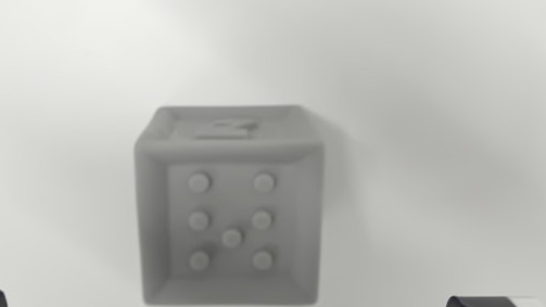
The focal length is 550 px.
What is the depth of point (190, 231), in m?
0.169
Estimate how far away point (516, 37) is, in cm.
19.9
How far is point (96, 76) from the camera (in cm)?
20.4
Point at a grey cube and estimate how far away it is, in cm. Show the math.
Pixel: (230, 178)
Edges: (138, 205), (320, 205)
Size in pixels = 320 - 138 = 182 px
True size ~ 5.4 cm
Depth = focal length * true size / size in pixels = 550 * 5.4 / 182 = 16.3 cm
